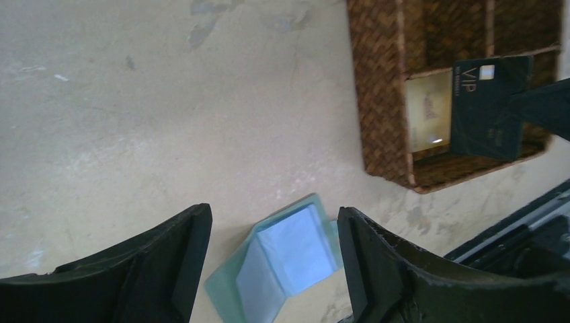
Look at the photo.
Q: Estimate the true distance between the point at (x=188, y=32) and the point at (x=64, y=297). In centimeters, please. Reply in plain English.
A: Taking depth into account, the point at (x=188, y=32) and the point at (x=64, y=297) are 25.2 cm apart.
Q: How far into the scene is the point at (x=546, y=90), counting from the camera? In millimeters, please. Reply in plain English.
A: The point at (x=546, y=90) appears at a camera distance of 207 mm.
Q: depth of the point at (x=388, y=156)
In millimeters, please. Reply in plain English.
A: The estimated depth of the point at (x=388, y=156) from the camera is 288 mm.
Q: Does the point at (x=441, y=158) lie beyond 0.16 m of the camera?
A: Yes.
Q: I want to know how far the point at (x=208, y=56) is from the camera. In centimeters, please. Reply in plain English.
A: Relative to the camera, the point at (x=208, y=56) sits at a depth of 26.4 cm.
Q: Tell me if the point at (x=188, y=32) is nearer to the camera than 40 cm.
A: Yes.
